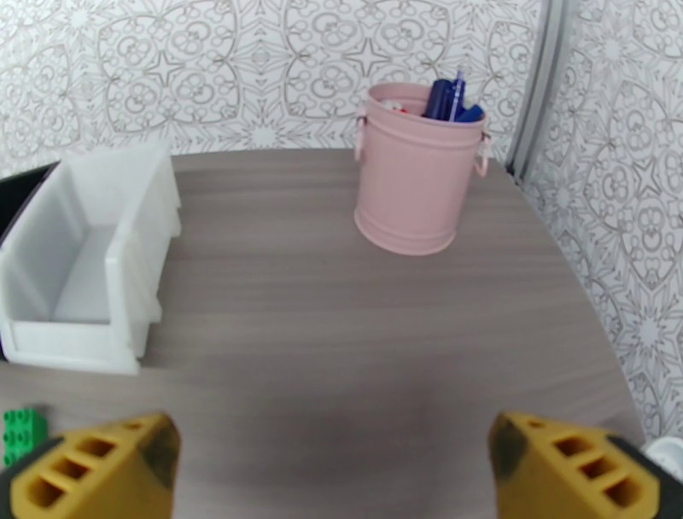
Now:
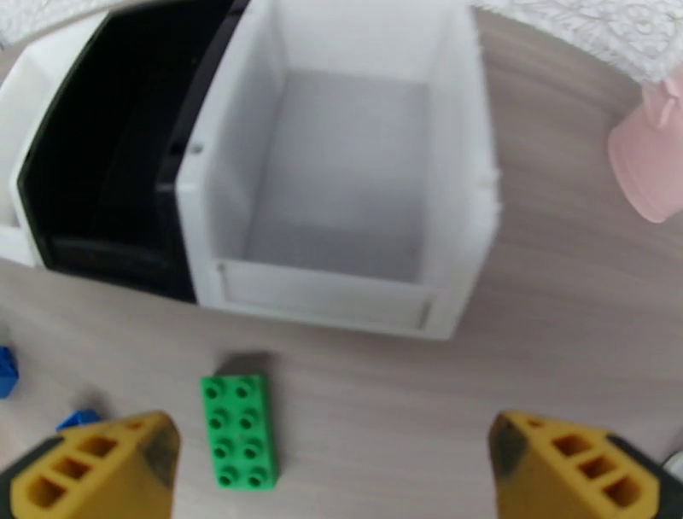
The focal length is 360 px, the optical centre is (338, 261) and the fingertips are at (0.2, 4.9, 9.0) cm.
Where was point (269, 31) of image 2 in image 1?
[62, 192]
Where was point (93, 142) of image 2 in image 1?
out of view
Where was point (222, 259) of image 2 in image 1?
[12, 320]
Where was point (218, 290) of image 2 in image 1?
[11, 341]
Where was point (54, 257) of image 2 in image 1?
out of view
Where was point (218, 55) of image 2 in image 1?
[25, 204]
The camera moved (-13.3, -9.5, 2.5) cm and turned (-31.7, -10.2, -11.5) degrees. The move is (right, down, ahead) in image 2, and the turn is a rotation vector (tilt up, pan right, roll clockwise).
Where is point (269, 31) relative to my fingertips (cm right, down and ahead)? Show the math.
In image 1: (62, 192)
Lens distortion: too large to triangulate
Depth ≈ 16.3 cm
Right of the camera ≈ -3.8 cm
Down from the camera ≈ -12.8 cm
From the fingertips = (right, down, depth) - fingertips = (-3.8, -12.8, 16.3) - (0.2, 4.9, 9.0) = (-4.0, -17.7, 7.3) cm
Between the fingers? no
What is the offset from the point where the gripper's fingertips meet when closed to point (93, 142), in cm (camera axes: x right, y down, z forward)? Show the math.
In image 1: out of view, so can't triangulate
Depth ≈ 18.5 cm
Right of the camera ≈ -16.5 cm
Down from the camera ≈ -8.1 cm
From the fingertips = (right, down, depth) - fingertips = (-16.5, -8.1, 18.5) - (0.2, 4.9, 9.0) = (-16.7, -13.0, 9.5) cm
Between the fingers? no
